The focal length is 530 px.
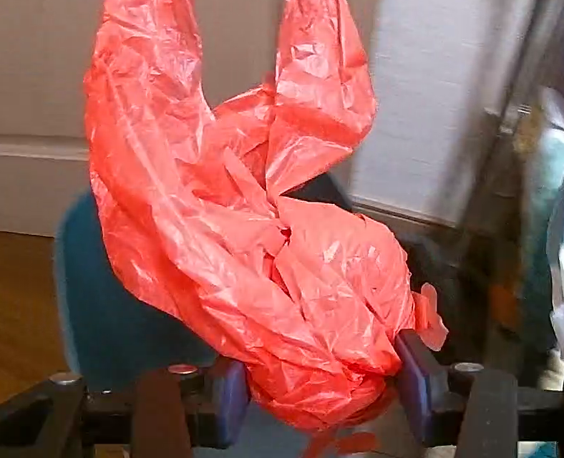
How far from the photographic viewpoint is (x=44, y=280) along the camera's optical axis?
0.91 m

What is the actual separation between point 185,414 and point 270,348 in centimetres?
3.6

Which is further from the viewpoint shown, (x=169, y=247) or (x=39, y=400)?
(x=169, y=247)

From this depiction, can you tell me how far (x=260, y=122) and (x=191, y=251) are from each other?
0.06m

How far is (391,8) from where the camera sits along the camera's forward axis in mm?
701

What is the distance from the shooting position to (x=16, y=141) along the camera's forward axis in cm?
81.4

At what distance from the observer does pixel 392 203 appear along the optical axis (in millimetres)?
952

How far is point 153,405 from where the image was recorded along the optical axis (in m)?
0.09

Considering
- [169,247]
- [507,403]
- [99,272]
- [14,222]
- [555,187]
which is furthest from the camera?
[14,222]

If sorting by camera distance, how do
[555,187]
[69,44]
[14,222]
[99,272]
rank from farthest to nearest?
[14,222], [69,44], [555,187], [99,272]

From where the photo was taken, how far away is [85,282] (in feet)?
1.33

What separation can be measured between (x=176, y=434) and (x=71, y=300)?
30.1cm

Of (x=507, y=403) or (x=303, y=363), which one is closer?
(x=507, y=403)

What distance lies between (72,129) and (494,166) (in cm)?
63.4

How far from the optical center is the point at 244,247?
12.3 centimetres

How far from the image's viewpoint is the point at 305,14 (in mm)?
155

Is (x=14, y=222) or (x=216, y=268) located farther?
(x=14, y=222)

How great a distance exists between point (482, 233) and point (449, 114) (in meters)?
0.23

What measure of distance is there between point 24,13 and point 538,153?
722mm

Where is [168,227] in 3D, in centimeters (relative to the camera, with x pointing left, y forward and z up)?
(2.5, 11.5, 0.0)

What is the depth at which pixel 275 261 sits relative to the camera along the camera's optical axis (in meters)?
0.13

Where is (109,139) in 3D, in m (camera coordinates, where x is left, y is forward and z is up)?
(0.039, 0.116, 0.020)

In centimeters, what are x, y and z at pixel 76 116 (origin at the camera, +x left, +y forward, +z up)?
(32.0, 77.2, 17.1)
